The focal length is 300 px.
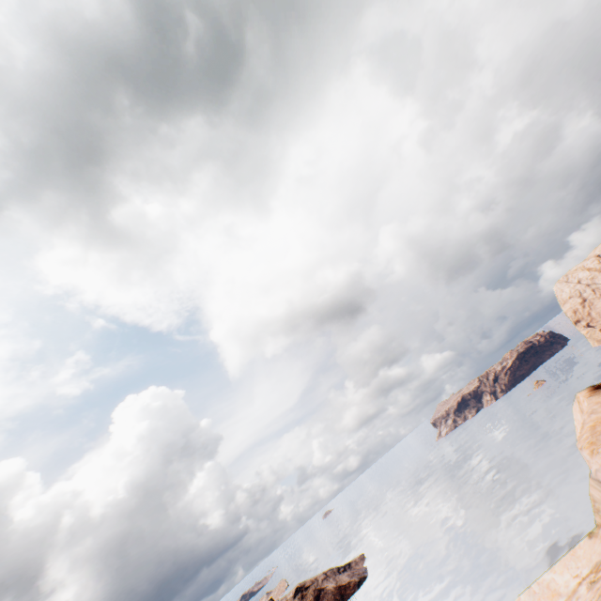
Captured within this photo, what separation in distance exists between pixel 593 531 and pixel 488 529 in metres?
68.1

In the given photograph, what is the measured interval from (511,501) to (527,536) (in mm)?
15639

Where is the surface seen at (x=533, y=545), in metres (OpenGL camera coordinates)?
(37.81, -39.63, -48.69)

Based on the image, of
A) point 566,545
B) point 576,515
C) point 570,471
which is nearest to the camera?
point 566,545

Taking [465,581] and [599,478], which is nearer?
[599,478]

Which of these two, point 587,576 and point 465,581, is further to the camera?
point 465,581

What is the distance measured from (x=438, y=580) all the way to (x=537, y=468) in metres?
34.1

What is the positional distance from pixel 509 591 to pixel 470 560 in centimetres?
1584

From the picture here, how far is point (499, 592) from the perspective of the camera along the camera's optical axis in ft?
149

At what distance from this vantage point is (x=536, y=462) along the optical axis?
72.7 m

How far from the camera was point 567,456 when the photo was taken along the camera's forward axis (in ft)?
212

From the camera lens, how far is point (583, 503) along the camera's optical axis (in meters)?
48.6

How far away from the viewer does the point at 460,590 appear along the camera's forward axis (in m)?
52.3

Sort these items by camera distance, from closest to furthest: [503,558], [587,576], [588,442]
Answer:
[587,576]
[588,442]
[503,558]

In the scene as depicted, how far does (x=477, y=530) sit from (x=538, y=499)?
1521cm

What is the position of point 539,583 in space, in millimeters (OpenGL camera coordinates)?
(10594, -12550, -13320)

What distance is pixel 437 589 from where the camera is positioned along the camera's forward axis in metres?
57.5

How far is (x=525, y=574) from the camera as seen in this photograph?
4462 cm

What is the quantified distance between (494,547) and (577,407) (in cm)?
4889

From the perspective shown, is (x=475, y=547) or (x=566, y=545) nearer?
(x=566, y=545)

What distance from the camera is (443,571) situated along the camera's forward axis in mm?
61125

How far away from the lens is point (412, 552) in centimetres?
7950

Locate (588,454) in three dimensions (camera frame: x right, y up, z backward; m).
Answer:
(17.12, -9.19, -17.88)
